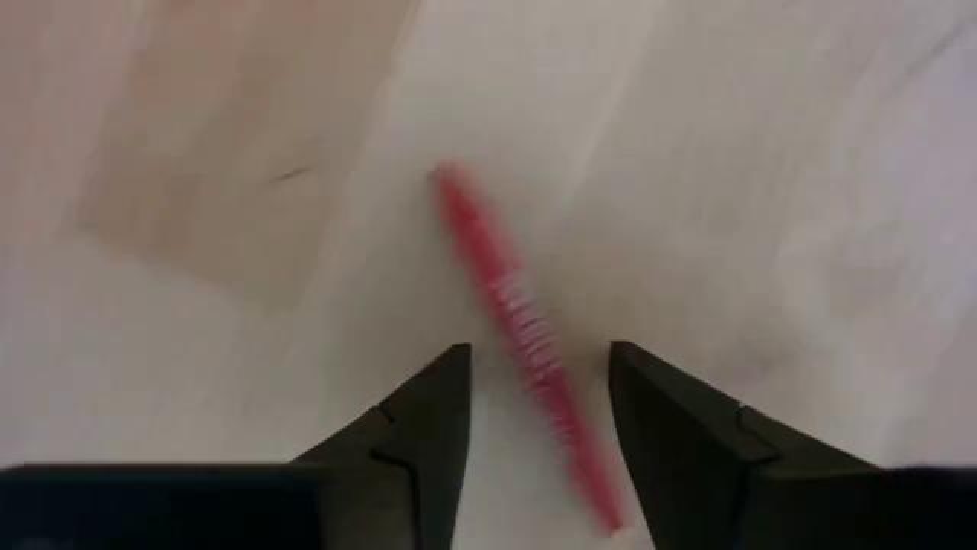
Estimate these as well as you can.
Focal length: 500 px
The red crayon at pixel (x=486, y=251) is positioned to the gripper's left.
